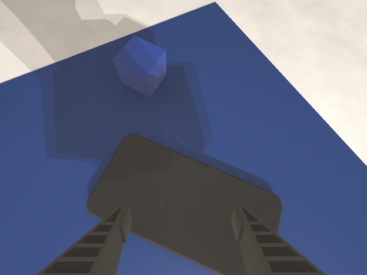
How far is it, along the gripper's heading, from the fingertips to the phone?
About 2 centimeters
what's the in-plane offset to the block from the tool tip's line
3 centimeters left, 8 centimeters up
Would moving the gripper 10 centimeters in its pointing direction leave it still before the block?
No
